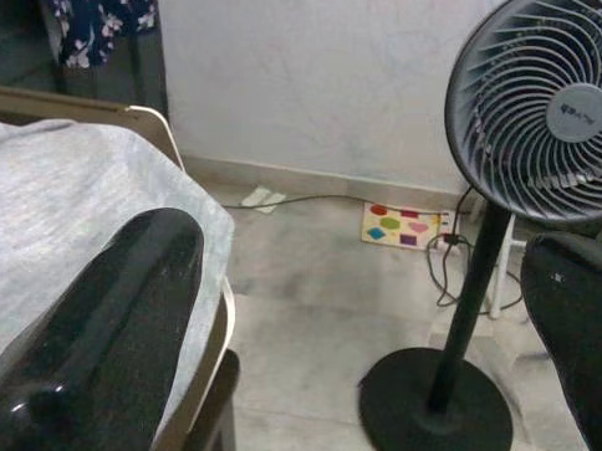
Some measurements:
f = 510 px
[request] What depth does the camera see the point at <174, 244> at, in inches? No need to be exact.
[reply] Roughly 3 inches.
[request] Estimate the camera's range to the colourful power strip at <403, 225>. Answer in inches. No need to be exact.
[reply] Maybe 54 inches.
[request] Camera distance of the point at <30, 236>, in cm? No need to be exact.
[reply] Its depth is about 21 centimeters.
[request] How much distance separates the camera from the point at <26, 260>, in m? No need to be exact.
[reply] It's 0.21 meters away.
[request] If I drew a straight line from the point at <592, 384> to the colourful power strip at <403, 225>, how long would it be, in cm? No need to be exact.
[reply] That's roughly 131 centimeters.
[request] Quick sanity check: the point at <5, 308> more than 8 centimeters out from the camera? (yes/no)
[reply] yes
